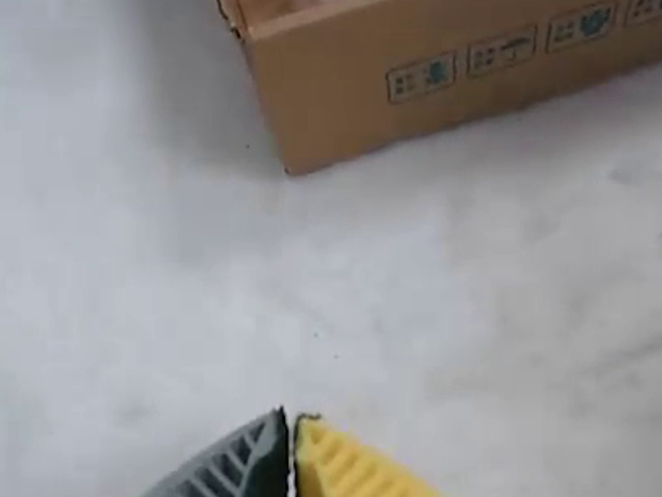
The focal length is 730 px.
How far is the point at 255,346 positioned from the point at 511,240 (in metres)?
0.08

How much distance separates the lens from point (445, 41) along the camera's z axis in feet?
0.67

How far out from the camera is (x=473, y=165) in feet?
0.72

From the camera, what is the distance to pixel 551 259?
0.20 meters

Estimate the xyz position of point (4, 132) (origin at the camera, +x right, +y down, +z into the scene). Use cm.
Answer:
(-12.1, -4.3, 27.8)

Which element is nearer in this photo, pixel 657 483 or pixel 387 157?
pixel 657 483

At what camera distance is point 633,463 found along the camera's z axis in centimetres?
16.7

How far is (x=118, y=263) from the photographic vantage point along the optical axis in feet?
0.77

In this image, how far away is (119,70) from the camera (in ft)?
0.93

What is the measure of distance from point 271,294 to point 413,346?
0.151ft

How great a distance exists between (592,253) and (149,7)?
20.1 cm

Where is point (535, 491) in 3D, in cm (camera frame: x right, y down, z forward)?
(4.8, 5.7, 16.8)

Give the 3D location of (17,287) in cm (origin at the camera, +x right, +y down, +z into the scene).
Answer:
(-10.1, 1.3, 23.8)

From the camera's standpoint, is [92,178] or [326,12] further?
[92,178]

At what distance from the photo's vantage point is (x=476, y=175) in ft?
0.72

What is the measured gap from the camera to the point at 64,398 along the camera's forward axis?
21.1 centimetres

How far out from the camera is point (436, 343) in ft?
0.63

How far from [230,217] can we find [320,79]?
5.6 cm

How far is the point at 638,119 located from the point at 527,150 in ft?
0.11

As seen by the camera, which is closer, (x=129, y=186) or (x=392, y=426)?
(x=392, y=426)

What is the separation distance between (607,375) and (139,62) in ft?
0.66
